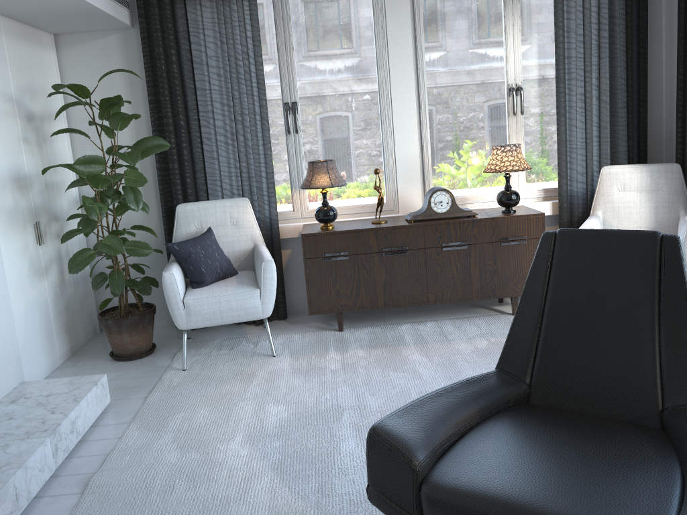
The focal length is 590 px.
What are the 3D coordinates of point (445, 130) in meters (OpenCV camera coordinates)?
(0.66, -0.66, 3.81)

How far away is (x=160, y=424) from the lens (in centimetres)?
251

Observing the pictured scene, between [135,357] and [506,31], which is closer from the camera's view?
[135,357]

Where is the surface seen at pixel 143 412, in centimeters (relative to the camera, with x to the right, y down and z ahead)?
(-89, 80, 264)

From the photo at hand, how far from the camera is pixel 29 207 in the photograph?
3.14 metres

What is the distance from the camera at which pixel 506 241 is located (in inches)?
134

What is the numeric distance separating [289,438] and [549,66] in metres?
2.81

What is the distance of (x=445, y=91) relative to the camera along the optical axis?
3.77 meters

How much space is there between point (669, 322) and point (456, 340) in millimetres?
1727

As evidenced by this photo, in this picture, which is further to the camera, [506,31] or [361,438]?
[506,31]

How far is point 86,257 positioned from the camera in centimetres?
306

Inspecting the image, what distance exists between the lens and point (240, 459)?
2.19m

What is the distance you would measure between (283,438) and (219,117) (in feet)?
6.69

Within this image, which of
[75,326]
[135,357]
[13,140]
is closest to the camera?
[13,140]

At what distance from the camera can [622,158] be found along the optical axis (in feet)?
12.1

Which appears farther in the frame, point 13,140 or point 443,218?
point 443,218

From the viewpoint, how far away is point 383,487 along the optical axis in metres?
1.43

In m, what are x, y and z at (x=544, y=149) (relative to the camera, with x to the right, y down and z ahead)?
(1.30, -0.55, 3.85)

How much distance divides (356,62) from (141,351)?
7.08 ft

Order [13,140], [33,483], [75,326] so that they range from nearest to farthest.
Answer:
[33,483]
[13,140]
[75,326]

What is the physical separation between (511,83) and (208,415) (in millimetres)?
2664

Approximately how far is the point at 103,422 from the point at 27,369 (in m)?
0.68

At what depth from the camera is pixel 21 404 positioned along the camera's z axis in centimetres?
248
